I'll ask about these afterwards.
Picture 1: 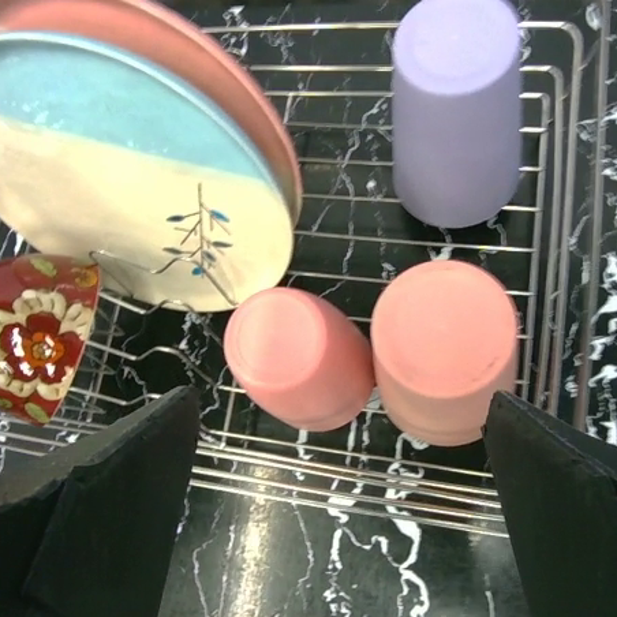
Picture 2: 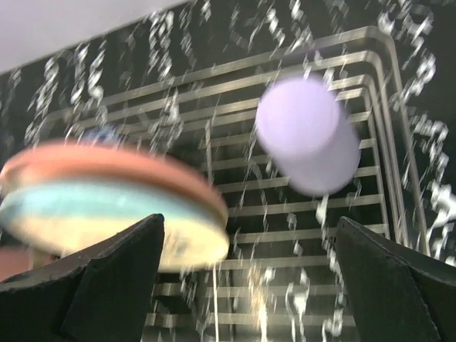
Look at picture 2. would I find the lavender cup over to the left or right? right
